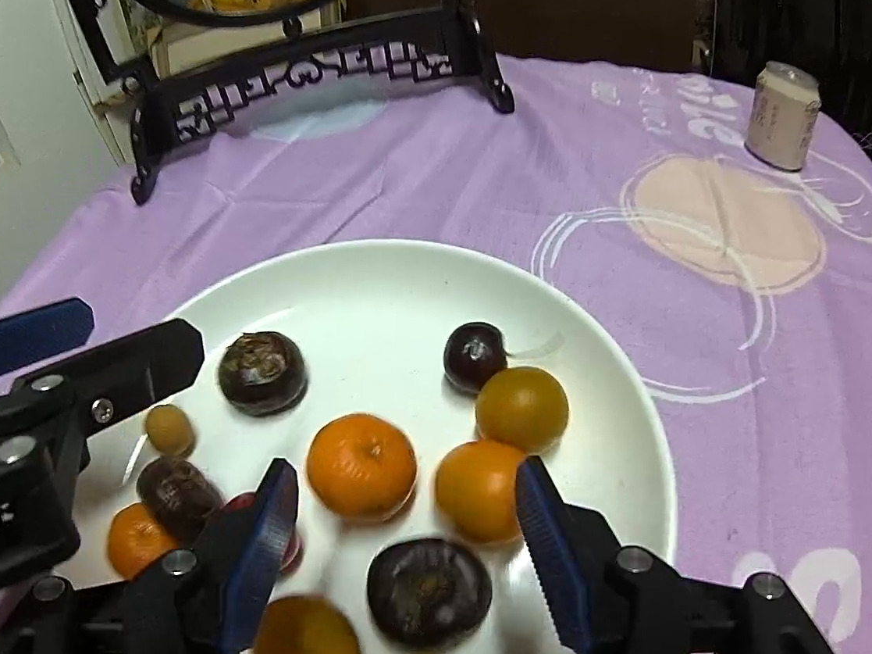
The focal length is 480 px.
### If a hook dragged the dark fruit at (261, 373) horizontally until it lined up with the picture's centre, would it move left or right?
right

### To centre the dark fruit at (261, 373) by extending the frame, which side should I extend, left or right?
left

